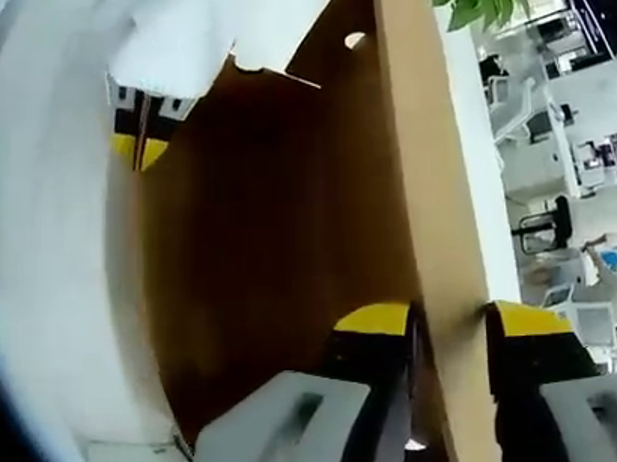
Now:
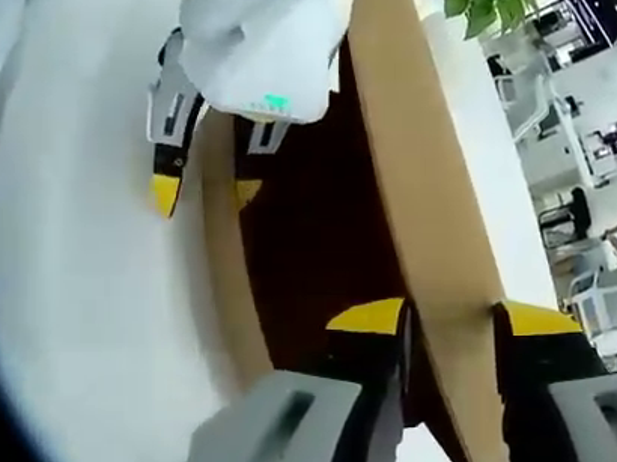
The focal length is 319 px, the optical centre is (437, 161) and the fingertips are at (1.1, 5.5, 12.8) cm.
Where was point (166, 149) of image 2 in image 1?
[124, 113]
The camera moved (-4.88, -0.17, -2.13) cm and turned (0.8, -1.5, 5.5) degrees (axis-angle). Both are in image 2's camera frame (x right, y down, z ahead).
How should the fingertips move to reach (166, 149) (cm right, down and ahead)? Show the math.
In image 1: (124, 113)
Lens distortion: too large to triangulate
Estimated depth ≈ 14.2 cm
Right of the camera ≈ -16.6 cm
Down from the camera ≈ -0.7 cm
Offset = (right, down, depth) - fingertips = (-16.6, -0.7, 14.2) - (1.1, 5.5, 12.8) = (-17.7, -6.2, 1.4) cm
If I closed now, would that point be between the fingertips? no
